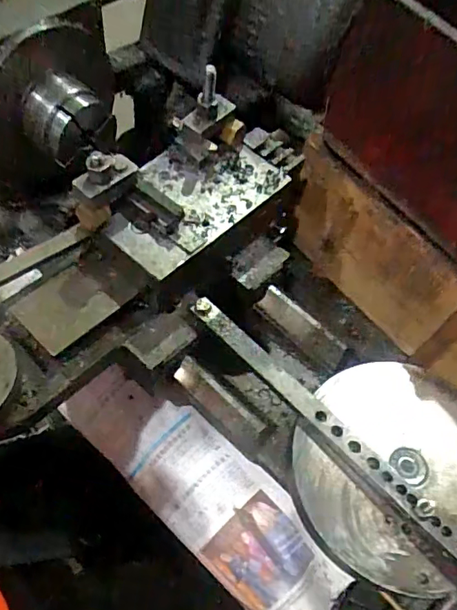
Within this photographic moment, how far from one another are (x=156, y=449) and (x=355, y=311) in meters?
0.316

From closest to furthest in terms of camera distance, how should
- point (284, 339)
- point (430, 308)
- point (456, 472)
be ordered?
point (456, 472) → point (284, 339) → point (430, 308)

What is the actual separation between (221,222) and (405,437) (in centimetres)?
25.1

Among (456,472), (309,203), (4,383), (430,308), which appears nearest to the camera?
(4,383)

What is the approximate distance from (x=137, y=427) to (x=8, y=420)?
6.04 inches

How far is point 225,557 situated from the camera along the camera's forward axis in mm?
477

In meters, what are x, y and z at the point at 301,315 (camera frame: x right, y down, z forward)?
(0.071, 0.012, 0.512)

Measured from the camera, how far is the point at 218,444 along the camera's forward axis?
1.698 feet

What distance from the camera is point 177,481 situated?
20.06 inches

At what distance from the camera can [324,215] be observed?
2.230ft

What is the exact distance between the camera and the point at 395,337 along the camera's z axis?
2.091 ft

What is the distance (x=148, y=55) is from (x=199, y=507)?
578mm

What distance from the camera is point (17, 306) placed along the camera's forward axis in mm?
443

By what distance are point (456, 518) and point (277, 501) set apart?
0.524ft

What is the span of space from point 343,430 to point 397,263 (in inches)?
9.78

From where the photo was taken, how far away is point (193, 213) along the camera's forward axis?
47.6cm

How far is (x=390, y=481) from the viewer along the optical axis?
1.304 ft

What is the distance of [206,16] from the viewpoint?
0.679 m

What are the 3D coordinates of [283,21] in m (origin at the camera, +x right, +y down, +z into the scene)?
(0.065, -0.345, 0.660)

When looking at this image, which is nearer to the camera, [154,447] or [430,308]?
[154,447]

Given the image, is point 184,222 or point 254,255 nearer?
point 184,222

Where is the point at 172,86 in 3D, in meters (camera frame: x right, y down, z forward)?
(-0.081, -0.300, 0.720)

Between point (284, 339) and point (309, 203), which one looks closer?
point (284, 339)
